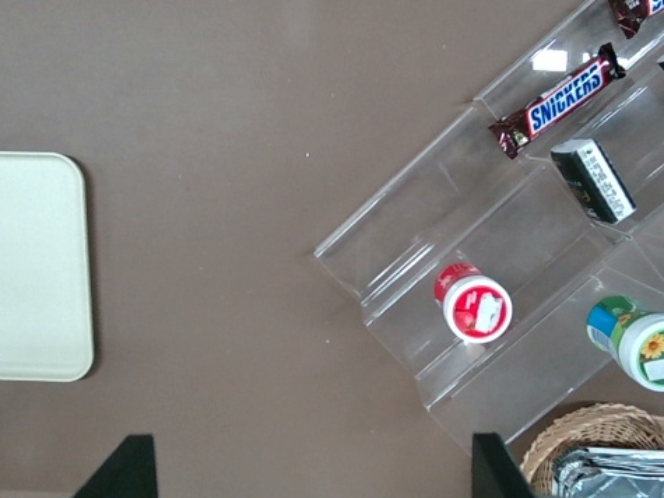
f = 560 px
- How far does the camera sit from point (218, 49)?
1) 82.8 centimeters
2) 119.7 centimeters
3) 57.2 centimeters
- 3)
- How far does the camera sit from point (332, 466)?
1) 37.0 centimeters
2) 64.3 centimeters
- 2)
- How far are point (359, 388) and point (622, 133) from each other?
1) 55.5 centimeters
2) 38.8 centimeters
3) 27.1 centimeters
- 2)
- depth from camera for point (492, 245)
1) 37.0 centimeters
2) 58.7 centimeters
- 2)
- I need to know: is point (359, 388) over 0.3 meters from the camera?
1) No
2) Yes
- 2)
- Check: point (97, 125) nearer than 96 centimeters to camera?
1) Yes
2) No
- 1)
